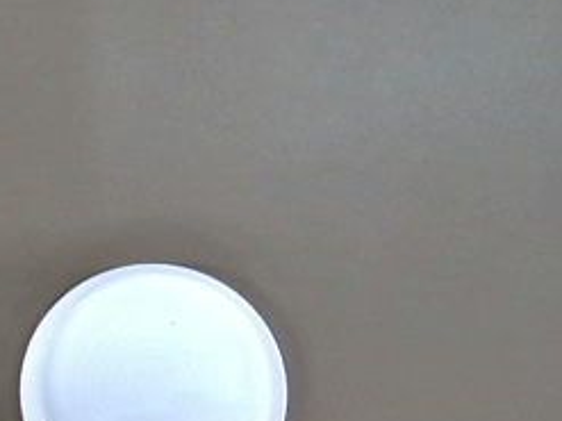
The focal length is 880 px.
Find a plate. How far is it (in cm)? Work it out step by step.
Position in the image: (151, 360)
Edges: (21, 392), (285, 392)
Size in the image = 285 - 21 = 264 px
Physical size ≈ 18.4 cm
Distance from the camera = focal length × physical size / size in the image = 880 × 18.4 / 264 = 61.3 cm
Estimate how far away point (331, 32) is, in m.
0.576
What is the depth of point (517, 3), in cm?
57.0
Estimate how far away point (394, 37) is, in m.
0.576
